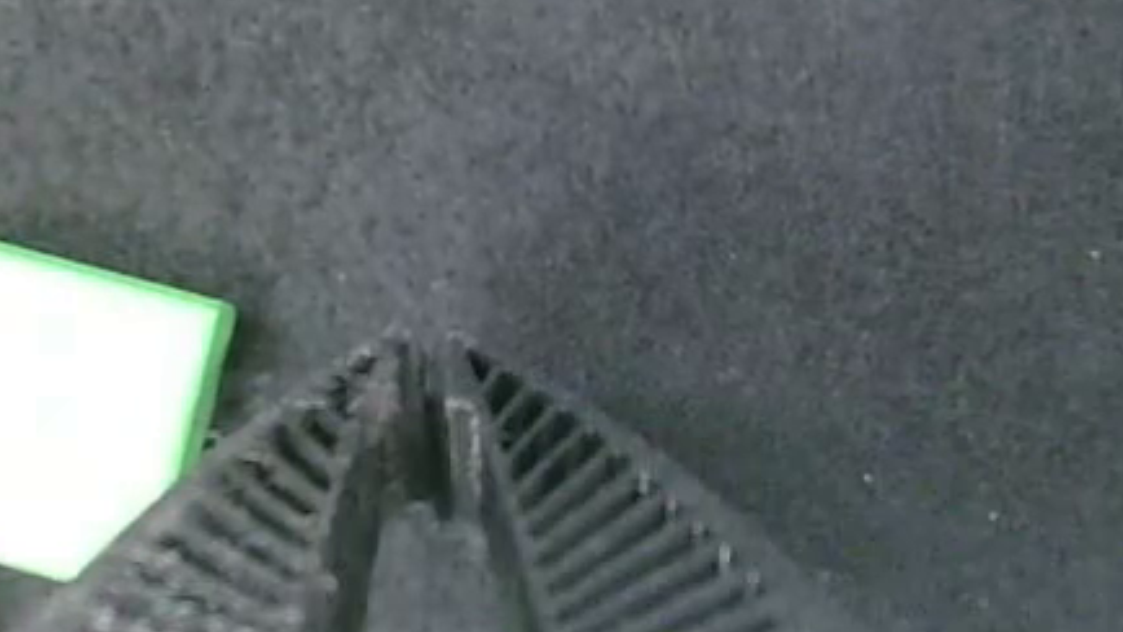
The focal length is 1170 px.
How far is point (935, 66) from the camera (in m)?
0.139
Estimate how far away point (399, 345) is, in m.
0.126
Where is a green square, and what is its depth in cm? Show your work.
Pixel: (45, 400)
Endpoints: (8, 565), (88, 265)
Size in pixels = sqrt((88 - 8)^2 + (565 - 265)^2) = 310 px
Real size ≈ 3.6 cm
Distance from the camera = focal length * real size / size in pixels = 1170 * 3.6 / 310 = 13.6 cm
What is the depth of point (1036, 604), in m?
0.137
